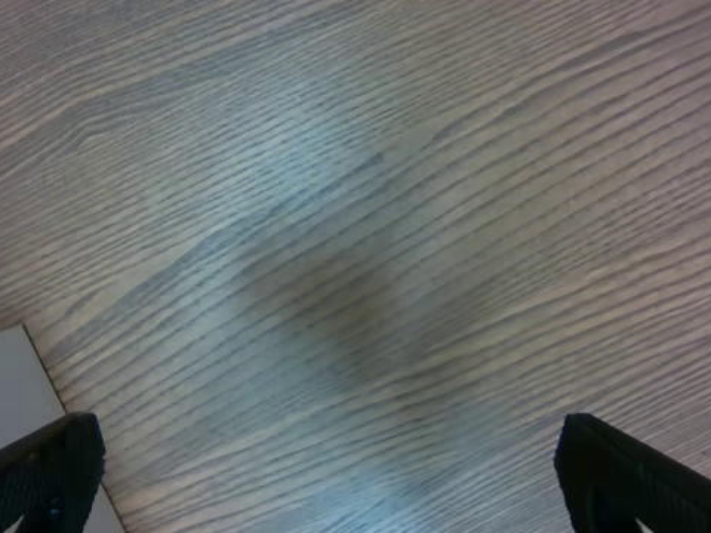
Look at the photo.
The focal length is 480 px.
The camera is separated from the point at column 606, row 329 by 30.4 centimeters.
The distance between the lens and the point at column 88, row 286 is 27.4 centimeters.
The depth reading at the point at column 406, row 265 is 29.0 centimeters.
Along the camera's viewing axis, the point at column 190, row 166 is 27.4 centimeters out.
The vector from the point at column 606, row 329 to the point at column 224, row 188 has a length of 24.7 centimeters.
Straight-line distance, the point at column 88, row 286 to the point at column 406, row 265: 19.0 centimeters.
